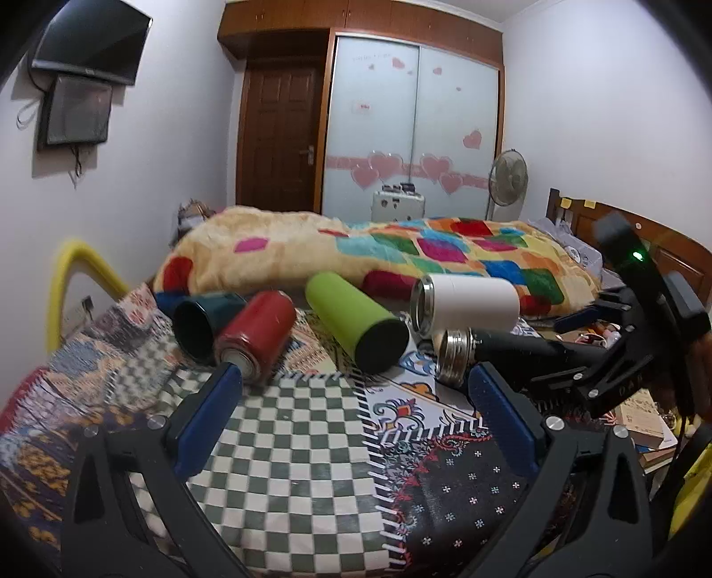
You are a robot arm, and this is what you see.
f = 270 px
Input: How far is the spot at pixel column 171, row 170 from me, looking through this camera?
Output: 56.3 inches
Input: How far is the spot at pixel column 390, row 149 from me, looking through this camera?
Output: 77.9 inches
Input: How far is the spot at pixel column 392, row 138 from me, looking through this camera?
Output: 76.4 inches
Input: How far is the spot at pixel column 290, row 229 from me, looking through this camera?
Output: 30.3 inches
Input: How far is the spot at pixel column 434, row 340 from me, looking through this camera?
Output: 12.0 inches
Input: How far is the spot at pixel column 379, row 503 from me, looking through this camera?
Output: 5.5 inches
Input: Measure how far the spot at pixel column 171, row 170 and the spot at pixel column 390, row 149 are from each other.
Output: 64.9 inches
